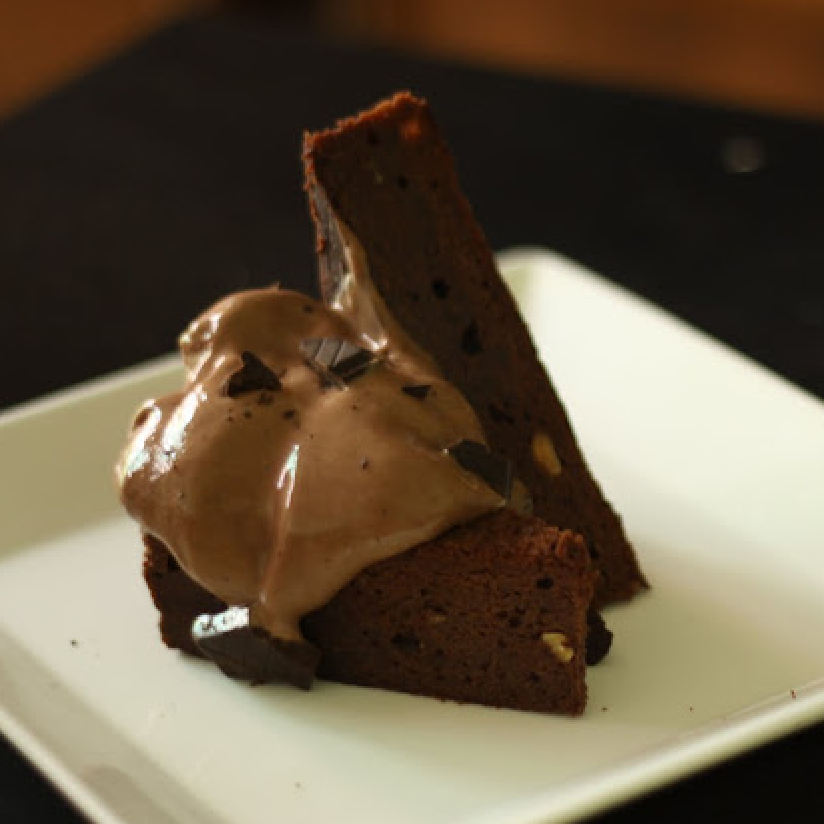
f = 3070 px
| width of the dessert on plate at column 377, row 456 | 108 millimeters |
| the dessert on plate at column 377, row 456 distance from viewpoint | 579 millimeters |
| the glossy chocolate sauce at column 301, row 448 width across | 62 millimeters |
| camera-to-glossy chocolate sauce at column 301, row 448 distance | 582 millimeters |
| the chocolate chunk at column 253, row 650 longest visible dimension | 25 millimeters |
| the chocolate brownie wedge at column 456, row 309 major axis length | 112 millimeters |
